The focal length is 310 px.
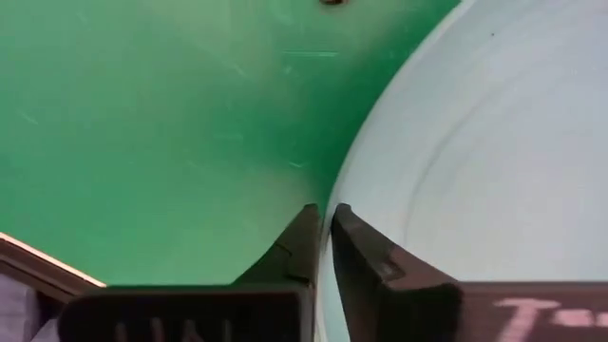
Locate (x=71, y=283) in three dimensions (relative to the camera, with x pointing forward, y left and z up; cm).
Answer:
(15.0, 11.3, -5.6)

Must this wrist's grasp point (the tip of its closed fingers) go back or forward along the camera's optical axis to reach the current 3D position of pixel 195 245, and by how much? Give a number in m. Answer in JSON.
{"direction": "forward", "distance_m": 0.037}

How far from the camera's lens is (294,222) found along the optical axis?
0.089 metres

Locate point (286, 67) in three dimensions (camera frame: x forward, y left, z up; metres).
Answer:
(0.118, 0.006, 0.039)

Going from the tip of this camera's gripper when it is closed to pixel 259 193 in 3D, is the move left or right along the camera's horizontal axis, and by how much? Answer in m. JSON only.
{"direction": "left", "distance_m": 0.029}

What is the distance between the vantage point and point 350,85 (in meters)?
0.117

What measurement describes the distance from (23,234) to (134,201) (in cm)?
5.8

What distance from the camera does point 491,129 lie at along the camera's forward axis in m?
0.115

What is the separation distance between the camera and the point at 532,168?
12.0cm

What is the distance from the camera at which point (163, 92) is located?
0.401ft

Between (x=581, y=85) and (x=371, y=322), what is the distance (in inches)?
4.54

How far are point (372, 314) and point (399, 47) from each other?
0.090 metres

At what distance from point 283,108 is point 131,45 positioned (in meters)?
0.064

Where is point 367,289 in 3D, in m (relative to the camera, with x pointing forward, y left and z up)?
(0.066, -0.014, -0.026)

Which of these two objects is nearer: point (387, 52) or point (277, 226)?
point (387, 52)

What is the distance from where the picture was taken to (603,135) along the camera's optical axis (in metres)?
0.116

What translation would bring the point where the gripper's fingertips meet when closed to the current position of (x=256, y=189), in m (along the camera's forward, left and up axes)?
(0.024, 0.030, 0.010)

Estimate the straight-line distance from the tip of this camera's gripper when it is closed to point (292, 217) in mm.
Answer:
30

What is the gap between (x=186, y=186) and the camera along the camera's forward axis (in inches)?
5.42

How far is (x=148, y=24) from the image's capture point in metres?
0.117

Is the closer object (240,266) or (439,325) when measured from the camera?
(439,325)

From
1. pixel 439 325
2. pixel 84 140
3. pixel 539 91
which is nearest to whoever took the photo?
pixel 439 325

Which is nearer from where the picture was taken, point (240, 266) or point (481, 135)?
point (481, 135)

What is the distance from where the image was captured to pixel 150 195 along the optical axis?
14.0 cm

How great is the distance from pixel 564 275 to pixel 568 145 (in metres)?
0.061

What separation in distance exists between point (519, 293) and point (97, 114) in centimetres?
14.9

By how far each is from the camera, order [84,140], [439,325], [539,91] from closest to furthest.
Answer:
[439,325]
[539,91]
[84,140]
